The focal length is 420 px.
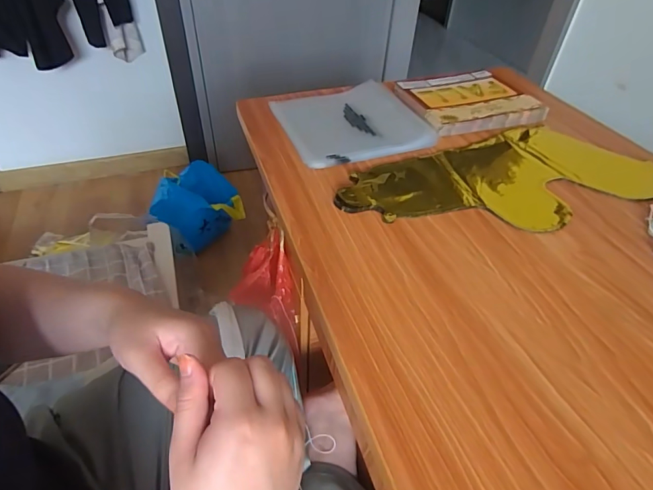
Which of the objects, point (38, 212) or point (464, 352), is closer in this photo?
point (464, 352)

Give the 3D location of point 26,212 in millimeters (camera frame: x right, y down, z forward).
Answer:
(-1324, -142, 1759)

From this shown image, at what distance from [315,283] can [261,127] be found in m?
0.36

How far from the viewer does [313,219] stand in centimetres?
50.8

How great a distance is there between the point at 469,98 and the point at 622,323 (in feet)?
1.45

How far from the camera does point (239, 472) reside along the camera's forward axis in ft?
0.74

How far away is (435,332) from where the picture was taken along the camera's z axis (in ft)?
1.30

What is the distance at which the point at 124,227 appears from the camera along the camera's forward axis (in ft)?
4.25

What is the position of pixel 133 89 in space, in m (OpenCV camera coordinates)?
(-0.824, -0.662, 1.756)

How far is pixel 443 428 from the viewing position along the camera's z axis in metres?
0.33

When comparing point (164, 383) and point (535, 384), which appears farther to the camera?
point (535, 384)

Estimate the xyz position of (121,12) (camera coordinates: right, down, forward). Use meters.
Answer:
(-0.741, -0.835, 1.491)

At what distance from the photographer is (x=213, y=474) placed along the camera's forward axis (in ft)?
0.73

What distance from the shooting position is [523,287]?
0.44 meters

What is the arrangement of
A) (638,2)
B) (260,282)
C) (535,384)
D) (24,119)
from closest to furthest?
(535,384), (260,282), (638,2), (24,119)

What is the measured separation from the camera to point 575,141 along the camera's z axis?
0.67 m

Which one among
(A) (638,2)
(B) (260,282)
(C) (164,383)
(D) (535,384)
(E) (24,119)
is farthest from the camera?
(E) (24,119)

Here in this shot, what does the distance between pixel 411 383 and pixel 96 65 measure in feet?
6.11

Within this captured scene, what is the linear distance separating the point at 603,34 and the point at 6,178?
83.67 inches

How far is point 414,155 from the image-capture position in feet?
2.05

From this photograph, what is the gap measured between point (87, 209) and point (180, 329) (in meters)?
1.84

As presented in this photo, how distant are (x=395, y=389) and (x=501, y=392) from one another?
0.286 feet

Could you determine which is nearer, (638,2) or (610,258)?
(610,258)
